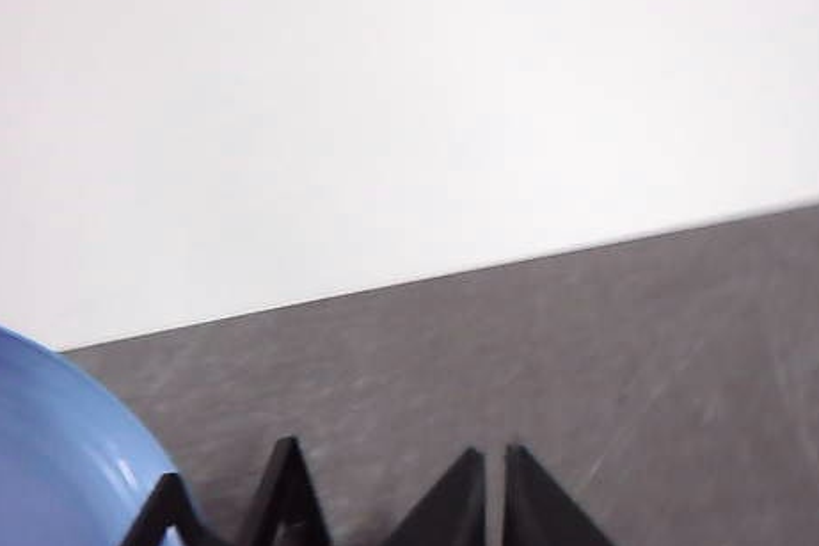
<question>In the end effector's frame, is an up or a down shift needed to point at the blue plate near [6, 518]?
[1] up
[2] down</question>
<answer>[2] down</answer>
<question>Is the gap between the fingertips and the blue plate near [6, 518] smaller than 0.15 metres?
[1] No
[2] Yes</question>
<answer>[1] No</answer>
